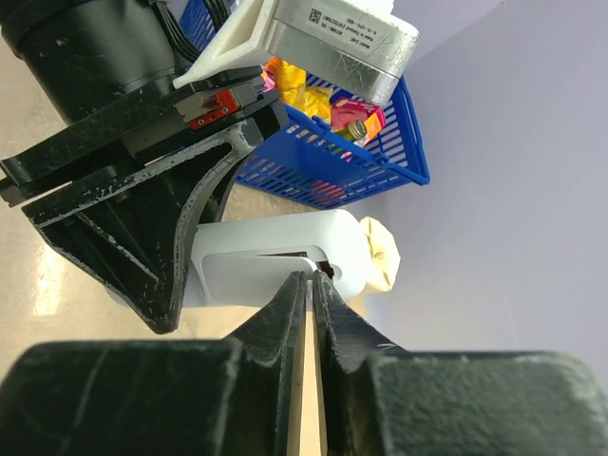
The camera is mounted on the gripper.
the spot at pixel (502,116) z distance from camera (metres):
0.62
estimated 3D distance, the spot at pixel (172,98) to the spot at pixel (91,52) (metres):
0.04
farther object (the spot at pixel (395,286) | the spot at pixel (243,81)):
spot at pixel (395,286)
the spot at pixel (172,98) range from camera (metres):
0.12
